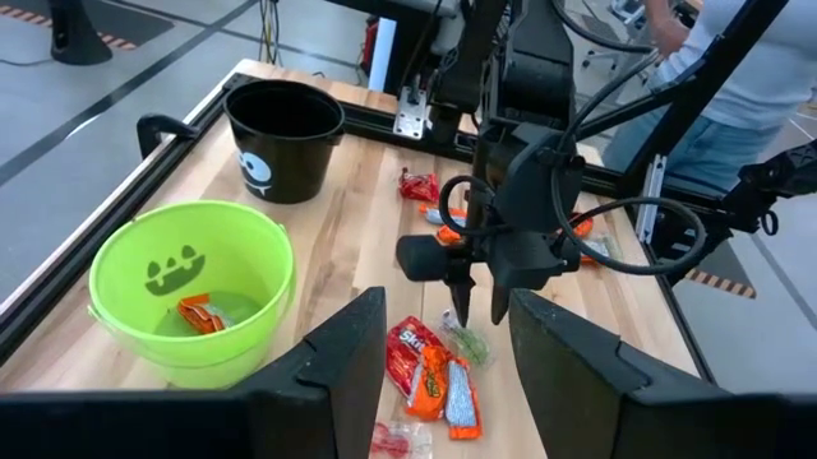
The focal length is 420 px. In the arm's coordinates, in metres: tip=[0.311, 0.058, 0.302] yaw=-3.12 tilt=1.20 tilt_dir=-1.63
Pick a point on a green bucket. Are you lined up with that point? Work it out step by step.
Green bucket: pixel (199, 247)
Spot straight below the gripper: below the picture
Error right in the picture ≈ -0.174 m
Error up in the picture ≈ 0.223 m
Picture right, in the arm's axes = (cos(yaw), sin(yaw)) = (cos(-3.12), sin(-3.12)) = (-1.000, -0.022)
Picture up, in the arm's axes = (-sin(yaw), cos(yaw)) = (0.022, -1.000)
Move = error right × picture right + error up × picture up = -0.174 × (-1.000, -0.022) + 0.223 × (0.022, -1.000) = (0.179, -0.219) m
New position = tip + move = (0.311, 0.058) + (0.179, -0.219) = (0.490, -0.161) m
Distance to move = √(0.179² + (-0.219)²) = 0.283 m
Lined up (within 0.02 m)? 0.283 ≥ 0.02, so no
